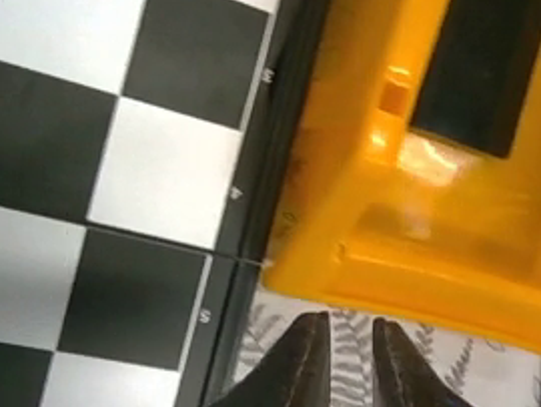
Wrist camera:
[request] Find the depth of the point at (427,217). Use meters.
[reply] about 0.270 m
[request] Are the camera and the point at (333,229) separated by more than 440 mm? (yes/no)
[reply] no
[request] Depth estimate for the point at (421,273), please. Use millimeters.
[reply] about 224 mm
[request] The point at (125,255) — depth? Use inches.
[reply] about 8.9 in
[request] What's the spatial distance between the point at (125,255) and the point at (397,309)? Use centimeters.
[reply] about 8.2 cm
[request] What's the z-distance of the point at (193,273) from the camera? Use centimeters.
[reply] about 23.1 cm
